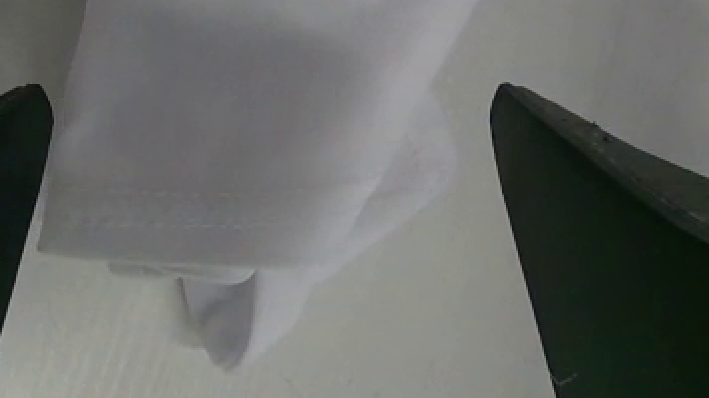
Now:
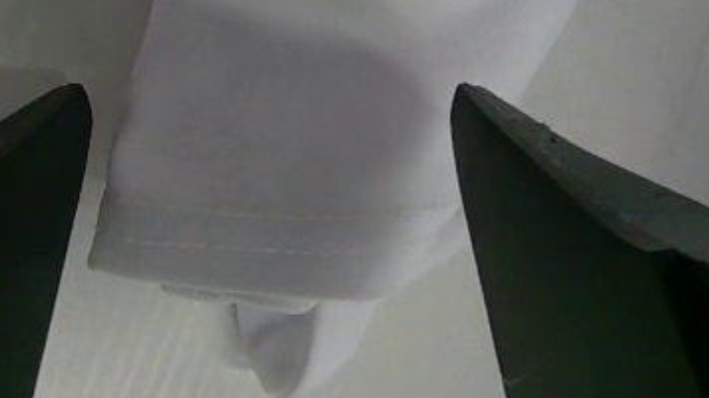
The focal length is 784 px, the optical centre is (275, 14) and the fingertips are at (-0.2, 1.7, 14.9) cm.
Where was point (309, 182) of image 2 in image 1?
[239, 161]
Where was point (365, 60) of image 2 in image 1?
[288, 47]
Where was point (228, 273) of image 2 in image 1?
[166, 248]
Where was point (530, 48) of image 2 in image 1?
[441, 34]
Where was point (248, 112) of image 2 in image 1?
[181, 99]
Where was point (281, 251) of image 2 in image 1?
[215, 226]
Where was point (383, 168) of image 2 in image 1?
[308, 144]
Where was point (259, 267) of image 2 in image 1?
[195, 241]
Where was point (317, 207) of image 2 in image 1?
[248, 184]
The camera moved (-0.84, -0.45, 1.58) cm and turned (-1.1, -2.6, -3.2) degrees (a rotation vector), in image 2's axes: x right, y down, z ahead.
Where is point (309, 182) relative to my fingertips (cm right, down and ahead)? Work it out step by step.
Same point in image 1: (239, 161)
Lens distortion: small
With the camera's turn undone = (239, 161) rotated by (1.1, 2.6, 3.2) degrees = (267, 144)
Disparity in x = 267 - 309 = -42 px
Pixels from centre = 267 - 275 = -8 px
Depth = (focal length · move right - pixels from centre · move ahead) / disparity = (784 · (-0.84) - (-8) · 1.58) / (-42) = (-658.56 - (-12.64)) / (-42) = -645.92 / (-42) = 15.4 cm
Right of the camera = (x - centre x) · depth / focal length = (309 - 275) · 15.4 / 784 = 0.7 cm
Down from the camera = (y - centre y) · depth / focal length = (182 - 14) · 15.4 / 784 = 3.3 cm
From the fingertips = (right, down, depth) - fingertips = (0.7, 3.3, 15.4) - (-0.2, 1.7, 14.9) = (0.9, 1.6, 0.5) cm
If I closed now, would that point be between the fingertips? maybe
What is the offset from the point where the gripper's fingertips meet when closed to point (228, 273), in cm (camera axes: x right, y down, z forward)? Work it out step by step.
Same point in image 1: (166, 248)
Lens distortion: small
With the camera's turn undone = (166, 248) rotated by (1.1, 2.6, 3.2) degrees = (190, 225)
Disparity in y = 225 - 273 = -48 px
Pixels from centre = 225 - 14 = 211 px
Depth = (focal length · move down - pixels from centre · move ahead) / disparity = (784 · (-0.45) - 211 · 1.58) / (-48) = (-352.8 - 333.38) / (-48) = -686.18 / (-48) = 14.3 cm
Right of the camera = (x - centre x) · depth / focal length = (228 - 275) · 14.3 / 784 = -0.9 cm
Down from the camera = (y - centre y) · depth / focal length = (273 - 14) · 14.3 / 784 = 4.7 cm
From the fingertips = (right, down, depth) - fingertips = (-0.9, 4.7, 14.3) - (-0.2, 1.7, 14.9) = (-0.7, 3.0, -0.6) cm
If I closed now, would that point be between the fingertips? maybe
